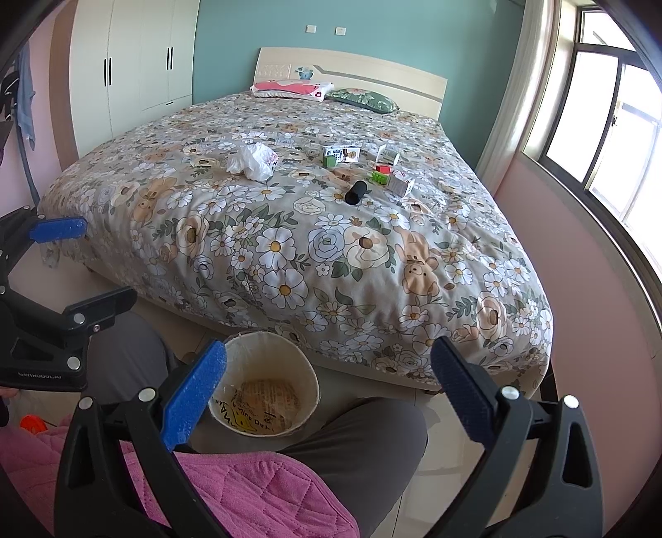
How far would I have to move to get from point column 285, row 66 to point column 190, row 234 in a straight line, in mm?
2308 mm
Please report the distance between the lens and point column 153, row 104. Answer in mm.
1681 mm
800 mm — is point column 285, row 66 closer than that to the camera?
nope
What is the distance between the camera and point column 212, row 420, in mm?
644 mm
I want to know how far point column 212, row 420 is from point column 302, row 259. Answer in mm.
627 mm
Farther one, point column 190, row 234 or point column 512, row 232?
point column 512, row 232
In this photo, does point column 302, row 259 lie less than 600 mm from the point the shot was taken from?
yep
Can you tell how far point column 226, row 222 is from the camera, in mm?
445 mm
